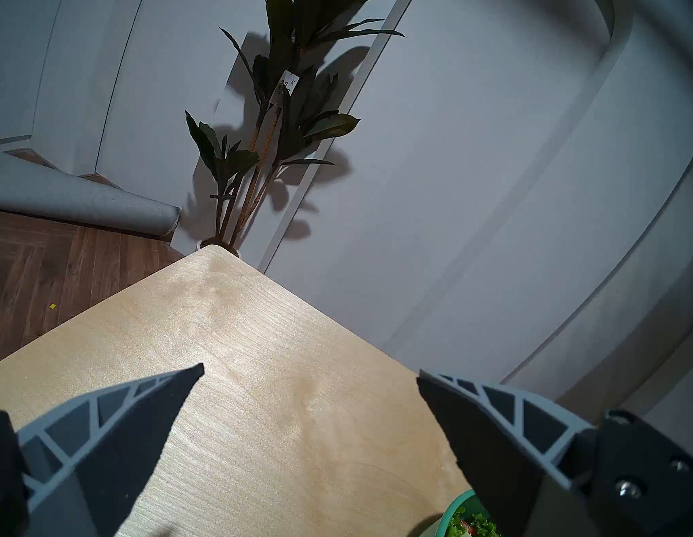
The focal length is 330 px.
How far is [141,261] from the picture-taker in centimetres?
144.4

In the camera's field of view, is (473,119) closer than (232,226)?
Yes

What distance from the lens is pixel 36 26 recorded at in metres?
1.24

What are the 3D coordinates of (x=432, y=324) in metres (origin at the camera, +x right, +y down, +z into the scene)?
(0.405, 0.258, 1.560)

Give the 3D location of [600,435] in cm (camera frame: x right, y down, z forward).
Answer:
(4.9, 3.1, 5.6)

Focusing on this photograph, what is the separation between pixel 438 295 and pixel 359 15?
1178 millimetres

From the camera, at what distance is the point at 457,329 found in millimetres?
1538

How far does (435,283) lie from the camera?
1.64m

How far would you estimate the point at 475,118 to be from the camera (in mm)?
1383

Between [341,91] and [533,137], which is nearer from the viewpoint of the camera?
[341,91]

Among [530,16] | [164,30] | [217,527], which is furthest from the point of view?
[164,30]

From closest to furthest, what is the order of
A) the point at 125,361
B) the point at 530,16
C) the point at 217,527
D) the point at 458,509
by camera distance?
the point at 217,527, the point at 458,509, the point at 125,361, the point at 530,16

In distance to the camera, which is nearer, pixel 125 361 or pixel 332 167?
pixel 125 361

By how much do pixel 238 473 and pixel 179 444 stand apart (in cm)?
6.1

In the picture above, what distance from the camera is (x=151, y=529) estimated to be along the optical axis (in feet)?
0.67

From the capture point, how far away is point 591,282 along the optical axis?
133.4 cm

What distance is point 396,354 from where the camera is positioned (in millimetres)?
1668

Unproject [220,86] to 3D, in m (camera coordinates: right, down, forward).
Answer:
(-0.604, -0.898, 1.517)

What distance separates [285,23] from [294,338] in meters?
1.05

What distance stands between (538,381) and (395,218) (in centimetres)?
116.4

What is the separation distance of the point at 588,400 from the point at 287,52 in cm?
218.6

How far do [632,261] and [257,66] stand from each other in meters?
1.82

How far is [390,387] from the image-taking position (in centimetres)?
49.5
